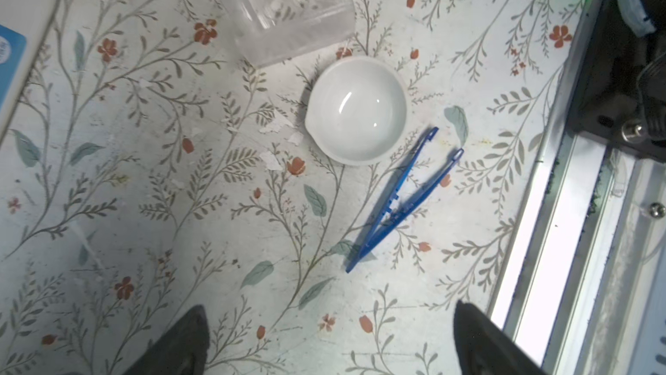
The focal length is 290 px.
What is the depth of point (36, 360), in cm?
20.1
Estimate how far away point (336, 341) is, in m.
0.194
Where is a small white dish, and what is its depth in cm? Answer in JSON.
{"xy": [358, 107], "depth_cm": 19.8}
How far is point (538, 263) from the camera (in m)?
0.193
